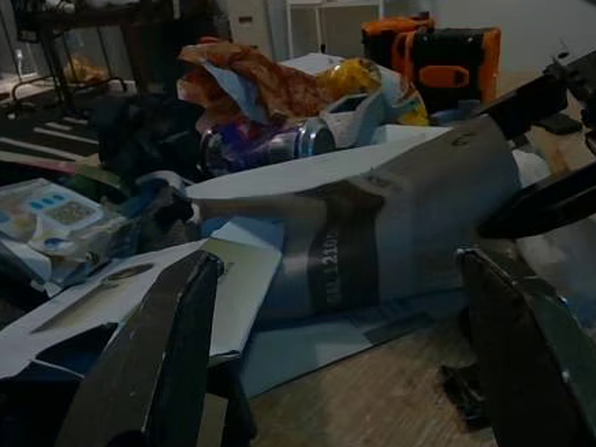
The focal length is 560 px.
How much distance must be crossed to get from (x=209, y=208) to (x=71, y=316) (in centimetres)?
14.2

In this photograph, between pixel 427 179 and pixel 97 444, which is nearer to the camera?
pixel 97 444

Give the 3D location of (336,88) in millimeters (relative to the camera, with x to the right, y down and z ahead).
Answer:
(38, -132, 536)

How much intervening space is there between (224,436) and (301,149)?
238mm

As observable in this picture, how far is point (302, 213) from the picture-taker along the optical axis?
1.031ft

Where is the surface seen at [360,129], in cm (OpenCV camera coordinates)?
(5.1, -7.9, 45.9)

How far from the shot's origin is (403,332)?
10.58 inches

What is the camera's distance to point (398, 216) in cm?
29.4

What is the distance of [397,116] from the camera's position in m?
0.516

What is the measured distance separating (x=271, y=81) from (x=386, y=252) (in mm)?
243

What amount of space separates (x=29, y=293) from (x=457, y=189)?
0.215m

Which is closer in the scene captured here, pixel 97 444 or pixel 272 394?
pixel 97 444

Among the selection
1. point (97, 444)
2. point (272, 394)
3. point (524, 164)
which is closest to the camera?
point (97, 444)

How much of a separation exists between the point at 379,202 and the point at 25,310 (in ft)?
0.590

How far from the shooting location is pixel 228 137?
1.498ft

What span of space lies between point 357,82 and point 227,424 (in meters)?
0.378

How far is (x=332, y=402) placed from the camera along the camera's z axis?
23.5 centimetres

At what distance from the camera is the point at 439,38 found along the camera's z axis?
54.7 cm

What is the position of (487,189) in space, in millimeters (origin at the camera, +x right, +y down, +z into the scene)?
(95, -18, 281)

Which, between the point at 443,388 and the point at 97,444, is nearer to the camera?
the point at 97,444

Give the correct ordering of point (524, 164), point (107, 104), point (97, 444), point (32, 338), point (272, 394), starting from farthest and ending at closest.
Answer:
point (107, 104) > point (524, 164) > point (272, 394) > point (32, 338) > point (97, 444)

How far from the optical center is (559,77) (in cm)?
29.1

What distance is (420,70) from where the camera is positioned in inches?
22.31
